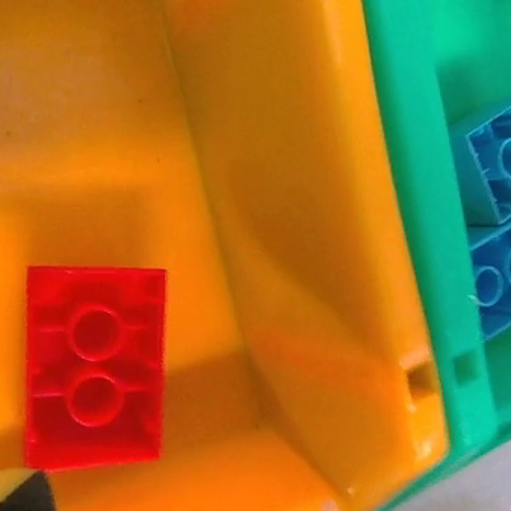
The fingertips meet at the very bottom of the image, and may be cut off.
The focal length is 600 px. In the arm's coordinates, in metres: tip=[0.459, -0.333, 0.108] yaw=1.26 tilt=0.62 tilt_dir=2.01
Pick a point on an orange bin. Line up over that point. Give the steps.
Orange bin: at (120, 91)
Where the gripper would land: (170, 413)
Gap right in the picture ≈ -0.006 m
Gap up in the picture ≈ 0.082 m
Picture right, in the arm's axes = (cos(yaw), sin(yaw)) = (cos(1.26), sin(1.26)) = (0.306, 0.952)
Picture up, in the arm's axes = (-sin(yaw), cos(yaw)) = (-0.952, 0.306)
Move = gap right × picture right + gap up × picture up = -0.006 × (0.306, 0.952) + 0.082 × (-0.952, 0.306) = (-0.080, 0.019) m
Target = tip + move = (0.459, -0.333) + (-0.080, 0.019) = (0.379, -0.314) m
Length of the move = √((-0.080)² + 0.019²) = 0.082 m
Lined up before the move (within 0.02 m)? 0.082 ≥ 0.02, so no
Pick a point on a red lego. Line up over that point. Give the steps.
Red lego: at (96, 318)
Where the gripper would land: (170, 413)
Gap right in the picture ≈ -0.017 m
Gap up in the picture ≈ 0.024 m
Picture right, in the arm's axes = (cos(yaw), sin(yaw)) = (cos(1.26), sin(1.26)) = (0.306, 0.952)
Picture up, in the arm's axes = (-sin(yaw), cos(yaw)) = (-0.952, 0.306)
Move = gap right × picture right + gap up × picture up = -0.017 × (0.306, 0.952) + 0.024 × (-0.952, 0.306) = (-0.028, -0.009) m
Target = tip + move = (0.459, -0.333) + (-0.028, -0.009) = (0.431, -0.342) m
Length of the move = √((-0.028)² + (-0.009)²) = 0.029 m
Lined up before the move (within 0.02 m)? 0.029 ≥ 0.02, so no
